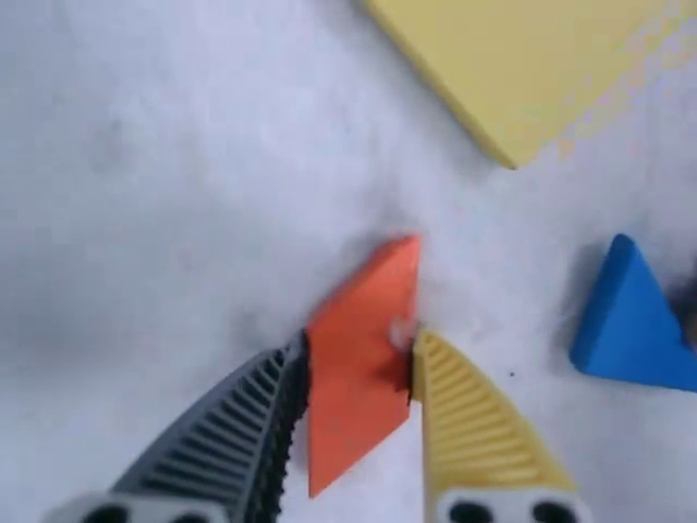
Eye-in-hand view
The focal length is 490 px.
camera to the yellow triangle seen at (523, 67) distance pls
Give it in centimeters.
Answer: 8.6 cm
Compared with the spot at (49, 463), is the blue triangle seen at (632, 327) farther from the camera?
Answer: No
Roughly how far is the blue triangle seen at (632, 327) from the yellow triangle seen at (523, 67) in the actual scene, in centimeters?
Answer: 6.0 cm
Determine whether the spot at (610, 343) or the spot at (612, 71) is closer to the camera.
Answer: The spot at (612, 71)
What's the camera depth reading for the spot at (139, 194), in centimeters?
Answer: 10.3 cm
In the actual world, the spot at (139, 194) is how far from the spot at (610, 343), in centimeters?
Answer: 10.5 cm
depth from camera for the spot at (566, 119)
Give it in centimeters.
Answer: 8.8 cm
